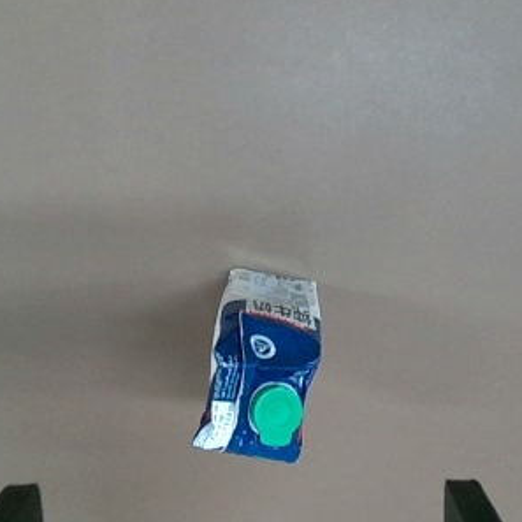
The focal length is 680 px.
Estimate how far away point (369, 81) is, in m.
0.571
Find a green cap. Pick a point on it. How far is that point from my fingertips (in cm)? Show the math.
Where the fingertips would meet: pixel (244, 492), depth ≈ 16.4 cm
Green cap: pixel (275, 408), depth ≈ 40.7 cm
Forward = object depth − fingertip depth = 40.7 − 16.4 = 24.3 cm
Right of the fingertips ≈ 0.3 cm
Down from the fingertips ≈ 3.8 cm
Total distance = √(forward² + right² + down²) = √(24.3² + 0.3² + 3.8²) = 24.6 cm
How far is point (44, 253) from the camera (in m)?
0.591
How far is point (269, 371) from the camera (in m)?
0.412
